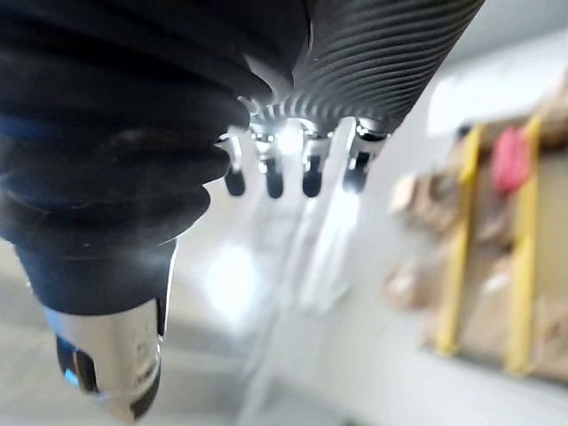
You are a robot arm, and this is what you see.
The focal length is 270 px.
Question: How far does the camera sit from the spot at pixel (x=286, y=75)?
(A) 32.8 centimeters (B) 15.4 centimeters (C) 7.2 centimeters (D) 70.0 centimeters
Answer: (C)

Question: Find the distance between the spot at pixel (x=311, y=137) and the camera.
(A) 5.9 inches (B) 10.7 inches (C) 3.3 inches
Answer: (A)

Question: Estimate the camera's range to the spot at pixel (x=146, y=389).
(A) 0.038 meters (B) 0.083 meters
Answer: (B)

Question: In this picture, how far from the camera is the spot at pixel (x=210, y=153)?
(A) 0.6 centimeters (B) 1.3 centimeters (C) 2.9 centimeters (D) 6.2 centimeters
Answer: (D)

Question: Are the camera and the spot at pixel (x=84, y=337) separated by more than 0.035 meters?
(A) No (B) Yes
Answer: (B)

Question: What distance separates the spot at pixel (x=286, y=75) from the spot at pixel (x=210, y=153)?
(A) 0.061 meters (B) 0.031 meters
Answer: (B)

